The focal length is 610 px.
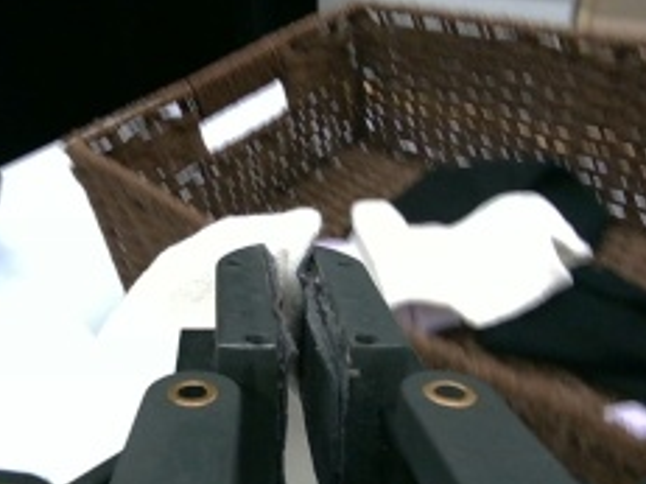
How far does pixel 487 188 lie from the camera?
1.331 feet

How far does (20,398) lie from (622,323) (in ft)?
1.045

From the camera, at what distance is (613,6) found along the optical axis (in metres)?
1.417

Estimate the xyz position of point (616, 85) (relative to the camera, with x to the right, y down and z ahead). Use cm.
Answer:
(16.6, -9.0, 37.9)

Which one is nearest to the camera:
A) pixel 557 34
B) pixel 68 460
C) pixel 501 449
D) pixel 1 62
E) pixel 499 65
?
pixel 501 449

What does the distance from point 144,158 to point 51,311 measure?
0.414 feet

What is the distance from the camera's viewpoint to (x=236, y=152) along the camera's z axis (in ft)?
1.354

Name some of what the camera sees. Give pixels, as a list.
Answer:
- white fabric (202, 289)

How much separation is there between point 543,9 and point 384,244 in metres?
1.343

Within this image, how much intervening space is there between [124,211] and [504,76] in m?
0.265

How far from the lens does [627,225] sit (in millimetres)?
411

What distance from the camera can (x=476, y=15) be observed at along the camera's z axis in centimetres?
41.4

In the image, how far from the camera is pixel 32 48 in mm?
1143

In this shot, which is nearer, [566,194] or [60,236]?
[566,194]

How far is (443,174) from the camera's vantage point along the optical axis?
17.20 inches

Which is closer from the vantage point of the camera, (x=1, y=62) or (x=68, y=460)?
(x=68, y=460)

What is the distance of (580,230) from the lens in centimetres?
38.3

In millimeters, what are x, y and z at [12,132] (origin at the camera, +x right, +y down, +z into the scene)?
(-628, -222, 1159)
